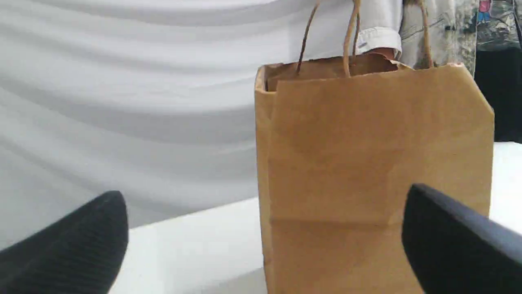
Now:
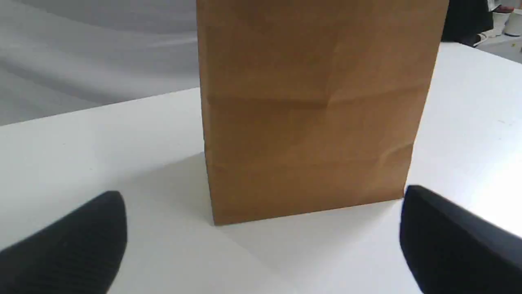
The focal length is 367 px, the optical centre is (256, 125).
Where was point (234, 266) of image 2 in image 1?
out of view
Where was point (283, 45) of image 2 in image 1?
[340, 173]
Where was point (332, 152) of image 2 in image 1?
[397, 273]
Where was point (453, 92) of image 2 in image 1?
[516, 195]
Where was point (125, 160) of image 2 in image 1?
[188, 276]
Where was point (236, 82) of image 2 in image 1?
[297, 207]
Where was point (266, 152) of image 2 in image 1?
[329, 274]
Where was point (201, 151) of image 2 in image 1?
[260, 266]
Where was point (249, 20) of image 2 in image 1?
[307, 152]
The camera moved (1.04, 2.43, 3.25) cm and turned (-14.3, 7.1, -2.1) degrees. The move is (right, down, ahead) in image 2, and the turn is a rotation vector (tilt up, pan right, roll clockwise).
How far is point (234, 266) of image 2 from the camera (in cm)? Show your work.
In image 1: out of view, so can't triangulate
Depth by eye ≈ 32.0 cm
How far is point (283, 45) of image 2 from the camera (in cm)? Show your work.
In image 1: (340, 173)
Lens distortion: small
Corrected for the turn = (340, 173) rotated by (14.3, -7.1, 2.1) degrees = (293, 83)
Disparity in y = 83 − 45 = 38 px
Pixels from centre = 83 − 125 = -42 px
Depth = (focal length × move down − pixels from centre × move ahead) / disparity = (367 × 2.43 − (-42) × 3.25) / 38 = (891.81 − (-136.5)) / 38 = 1028.31 / 38 = 27.1 cm
